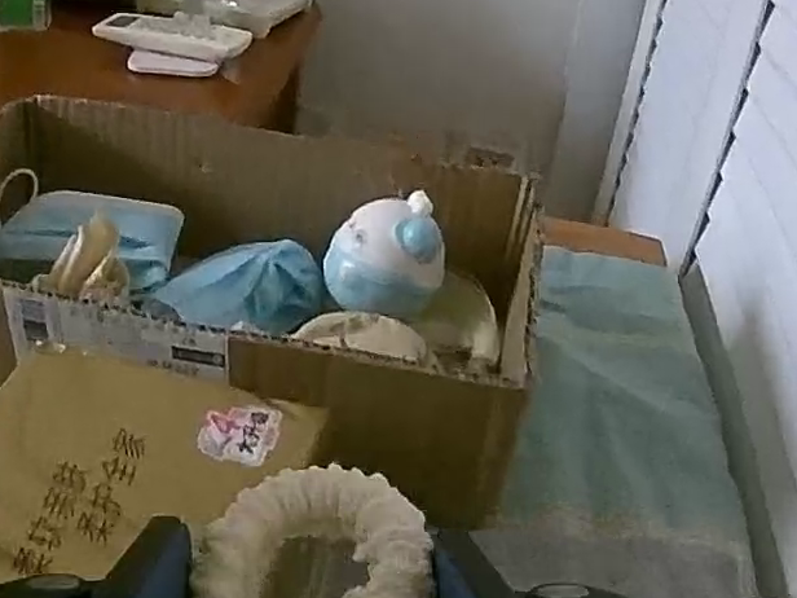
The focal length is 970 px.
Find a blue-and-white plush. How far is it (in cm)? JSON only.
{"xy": [383, 260], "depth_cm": 35.6}
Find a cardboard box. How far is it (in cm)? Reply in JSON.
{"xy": [434, 430], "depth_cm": 28.8}
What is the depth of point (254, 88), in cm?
75.9
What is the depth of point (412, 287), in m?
0.36
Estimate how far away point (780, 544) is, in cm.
32.6
